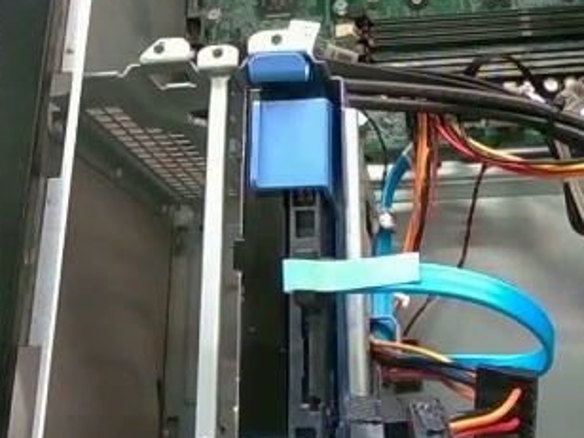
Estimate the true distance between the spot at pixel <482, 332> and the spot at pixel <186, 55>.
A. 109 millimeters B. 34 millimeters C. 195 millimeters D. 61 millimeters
C.
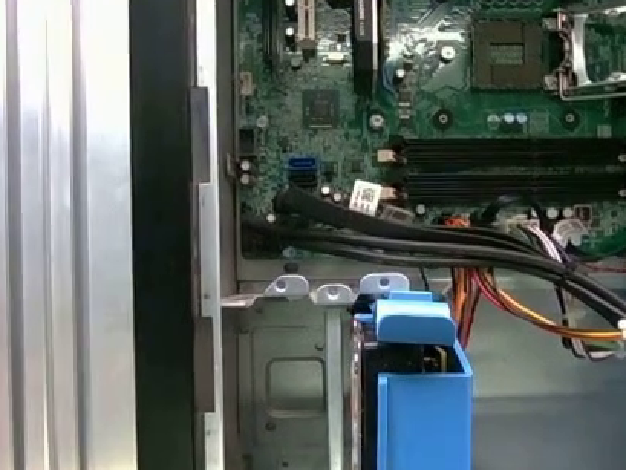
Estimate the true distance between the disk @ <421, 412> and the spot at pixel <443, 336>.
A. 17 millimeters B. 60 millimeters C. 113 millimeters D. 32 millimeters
A.
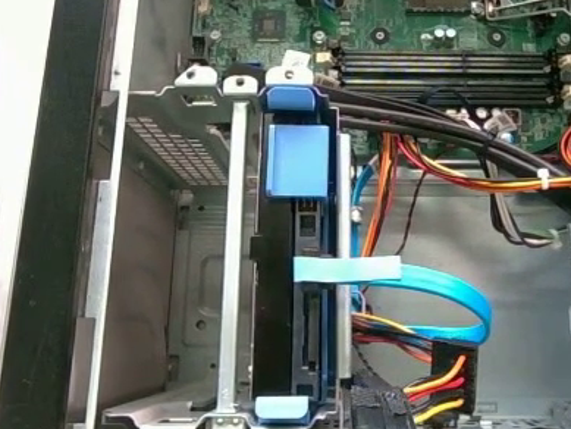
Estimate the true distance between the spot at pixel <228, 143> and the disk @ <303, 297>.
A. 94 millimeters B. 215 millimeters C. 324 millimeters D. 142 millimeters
A.
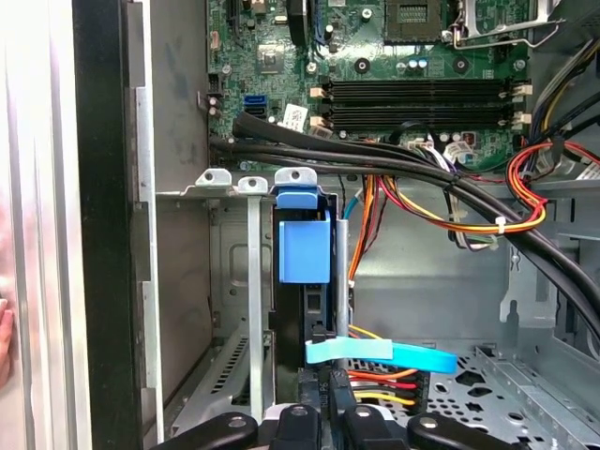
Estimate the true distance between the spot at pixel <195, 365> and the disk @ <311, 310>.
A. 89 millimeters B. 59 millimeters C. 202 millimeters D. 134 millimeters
D.
